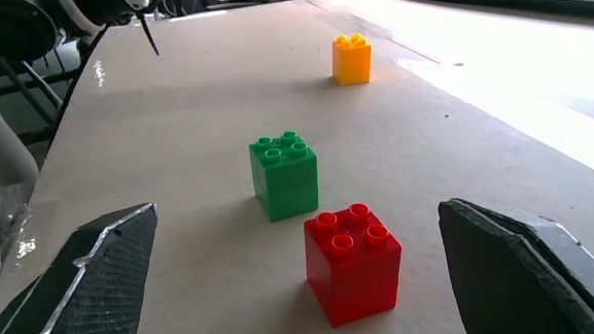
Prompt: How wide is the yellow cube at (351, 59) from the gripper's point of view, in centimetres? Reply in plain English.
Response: A grasp on the yellow cube at (351, 59) requires a jaw opening of about 3.5 cm.

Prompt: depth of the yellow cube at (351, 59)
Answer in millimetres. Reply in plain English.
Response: The yellow cube at (351, 59) lies at roughly 378 mm from the camera.

